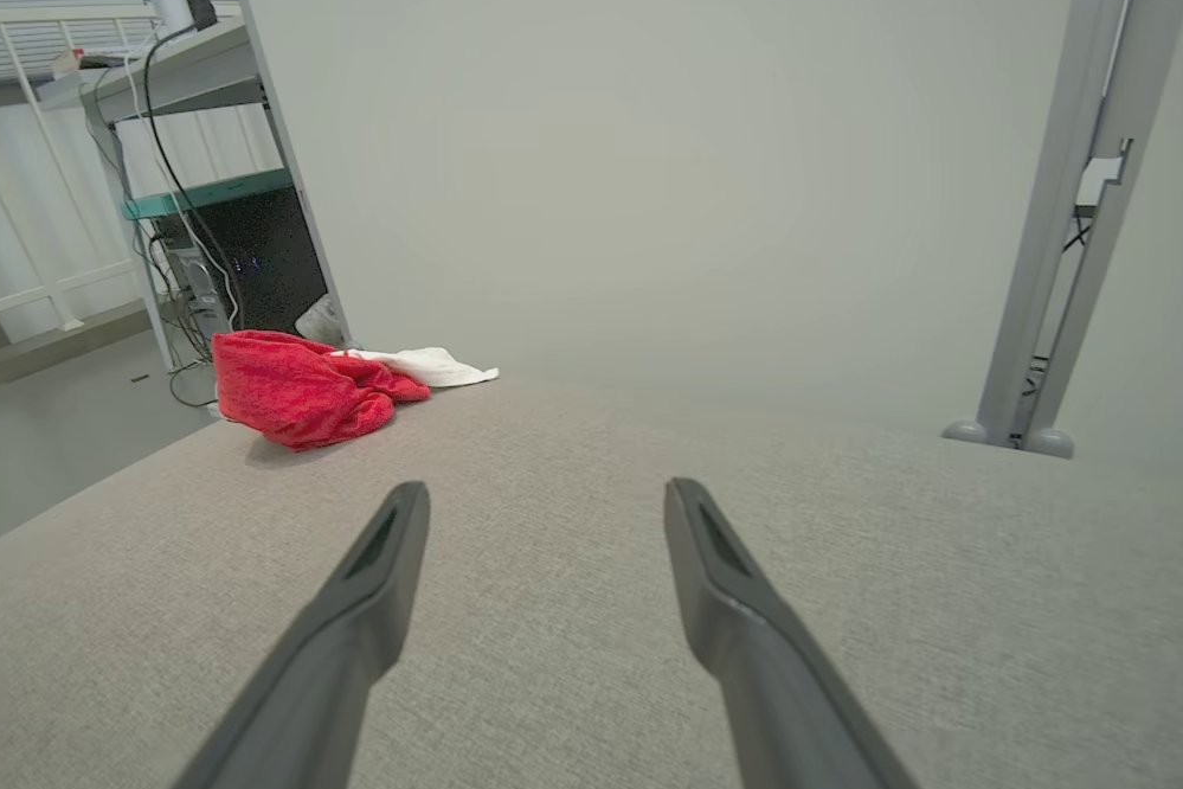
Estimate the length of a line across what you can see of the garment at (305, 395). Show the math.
Real span ~ 12.1 cm
Opposite edges: (214, 364), (385, 422)
Span in pixels = sqrt((385 - 214)**2 + (422 - 364)**2) = 181 px
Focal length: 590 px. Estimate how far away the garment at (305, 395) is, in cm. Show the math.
Distance = focal length * real span / span in pixels = 590 * 12.1 / 181 = 39.4 cm
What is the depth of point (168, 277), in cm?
166.6
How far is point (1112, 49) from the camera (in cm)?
41.8
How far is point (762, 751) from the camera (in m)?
0.066
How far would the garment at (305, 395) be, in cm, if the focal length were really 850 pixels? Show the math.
Distance = focal length * real span / span in pixels = 850 * 12.1 / 181 = 56.8 cm
